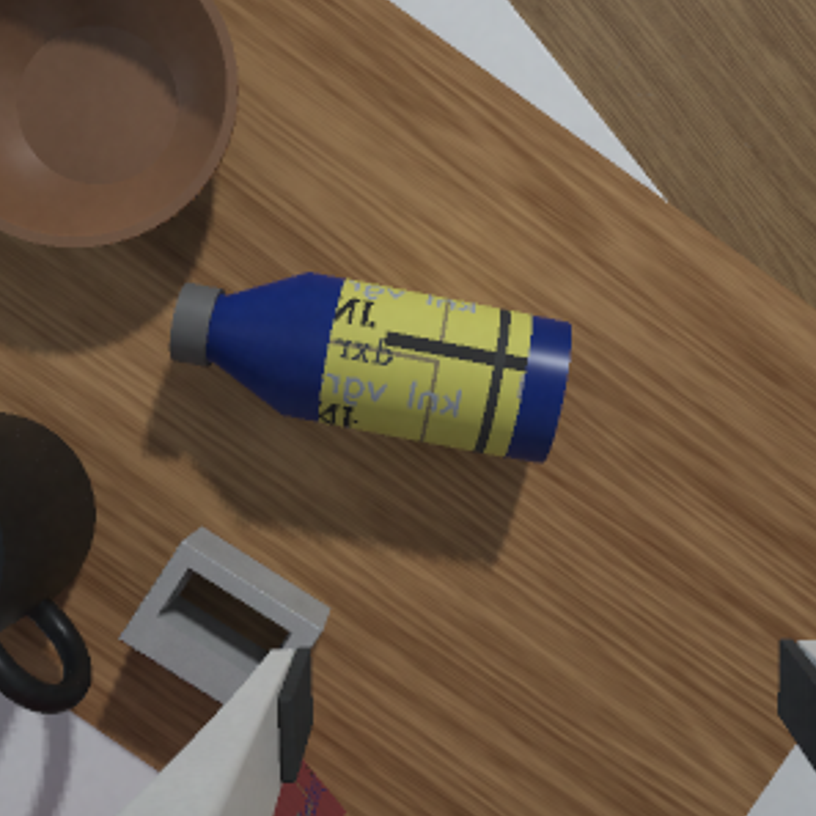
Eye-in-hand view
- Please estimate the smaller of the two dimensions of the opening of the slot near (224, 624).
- 0.021m
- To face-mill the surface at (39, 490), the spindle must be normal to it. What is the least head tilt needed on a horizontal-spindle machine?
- 0 degrees
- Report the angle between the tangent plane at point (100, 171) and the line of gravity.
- 87 degrees
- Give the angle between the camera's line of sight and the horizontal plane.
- 88 degrees
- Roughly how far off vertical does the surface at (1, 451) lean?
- 0 degrees
